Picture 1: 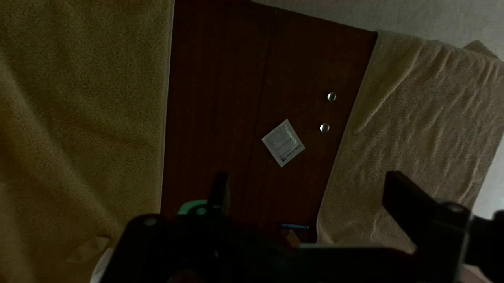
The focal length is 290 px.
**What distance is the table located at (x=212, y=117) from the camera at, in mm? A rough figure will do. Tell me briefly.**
501 mm from the camera.

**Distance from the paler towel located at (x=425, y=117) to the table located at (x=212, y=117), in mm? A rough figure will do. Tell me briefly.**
Somewhere around 502 mm.

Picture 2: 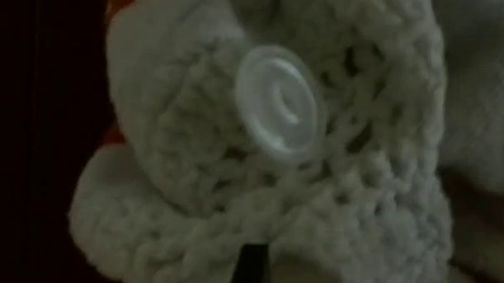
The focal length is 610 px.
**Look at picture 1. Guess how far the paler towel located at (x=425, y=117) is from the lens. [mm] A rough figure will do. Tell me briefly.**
674 mm or so.

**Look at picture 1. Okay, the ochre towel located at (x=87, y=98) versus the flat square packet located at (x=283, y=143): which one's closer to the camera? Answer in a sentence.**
It's the ochre towel.

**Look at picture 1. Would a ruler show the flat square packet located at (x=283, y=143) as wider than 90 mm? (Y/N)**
N

